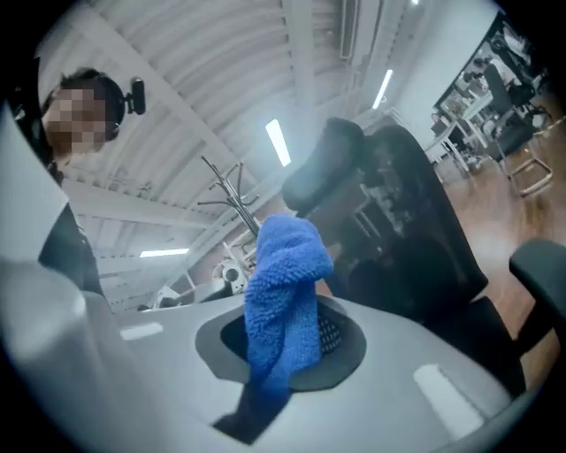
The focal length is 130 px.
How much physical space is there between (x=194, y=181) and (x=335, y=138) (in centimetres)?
251.1

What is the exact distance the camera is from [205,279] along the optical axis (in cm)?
364.8

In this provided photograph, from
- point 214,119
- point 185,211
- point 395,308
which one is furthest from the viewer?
point 185,211

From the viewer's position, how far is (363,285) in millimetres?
340

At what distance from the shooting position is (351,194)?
1.187 feet

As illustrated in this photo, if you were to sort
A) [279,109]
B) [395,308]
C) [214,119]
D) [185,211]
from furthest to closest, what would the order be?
[185,211], [279,109], [214,119], [395,308]

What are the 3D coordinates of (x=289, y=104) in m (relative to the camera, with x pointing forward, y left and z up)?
(1.849, -0.086, 2.068)

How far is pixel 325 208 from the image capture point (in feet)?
1.40

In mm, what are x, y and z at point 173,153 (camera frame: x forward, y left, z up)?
(1394, 1517, 979)

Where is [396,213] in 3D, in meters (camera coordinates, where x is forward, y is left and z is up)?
(0.277, -0.279, 0.028)

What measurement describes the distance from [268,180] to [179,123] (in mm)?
2122

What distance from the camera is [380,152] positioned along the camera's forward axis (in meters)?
0.28

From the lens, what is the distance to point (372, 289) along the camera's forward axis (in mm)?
321

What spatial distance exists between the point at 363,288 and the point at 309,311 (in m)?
0.38

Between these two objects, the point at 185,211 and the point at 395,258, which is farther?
the point at 185,211

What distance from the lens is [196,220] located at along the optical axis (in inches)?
109.00

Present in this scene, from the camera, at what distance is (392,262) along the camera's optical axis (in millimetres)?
288

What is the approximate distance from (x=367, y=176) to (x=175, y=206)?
9.940 ft

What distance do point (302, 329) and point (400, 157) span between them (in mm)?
400

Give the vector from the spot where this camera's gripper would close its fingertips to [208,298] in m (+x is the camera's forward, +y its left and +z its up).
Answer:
(0.050, 0.098, -0.048)

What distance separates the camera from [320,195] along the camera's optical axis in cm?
43.7

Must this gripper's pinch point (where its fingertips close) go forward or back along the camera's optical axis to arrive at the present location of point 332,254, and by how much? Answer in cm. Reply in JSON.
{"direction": "forward", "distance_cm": 30.9}

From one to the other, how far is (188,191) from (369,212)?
277.9 cm

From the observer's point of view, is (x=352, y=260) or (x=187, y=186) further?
(x=187, y=186)

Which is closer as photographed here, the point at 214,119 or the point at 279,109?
the point at 214,119

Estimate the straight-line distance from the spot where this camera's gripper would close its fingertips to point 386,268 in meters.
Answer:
0.34

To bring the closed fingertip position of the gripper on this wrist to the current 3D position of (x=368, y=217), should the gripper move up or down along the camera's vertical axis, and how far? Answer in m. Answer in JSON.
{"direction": "up", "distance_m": 0.074}
